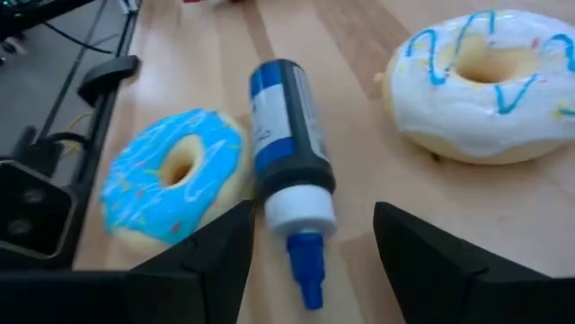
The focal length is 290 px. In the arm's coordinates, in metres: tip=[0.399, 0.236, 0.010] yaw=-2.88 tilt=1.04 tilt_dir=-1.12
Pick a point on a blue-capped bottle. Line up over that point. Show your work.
Blue-capped bottle: at (294, 175)
Where the gripper would land: (316, 213)
Offset right in the image ≈ -0.006 m
Offset up in the image ≈ 0.014 m
Image right, in the arm's axes = (cos(yaw), sin(yaw)) = (cos(-2.88), sin(-2.88)) = (-0.966, -0.259)
Image up, in the arm's axes = (-sin(yaw), cos(yaw)) = (0.259, -0.966)
Move = offset right * image right + offset up * image up = -0.006 * (-0.966, -0.259) + 0.014 * (0.259, -0.966) = (0.009, -0.012) m
New position = tip + move = (0.399, 0.236) + (0.009, -0.012) = (0.408, 0.224) m
Length of the move = sqrt(0.009^2 + (-0.012)^2) = 0.015 m
Lined up before moving (within 0.02 m)? 0.015 < 0.02, so yes
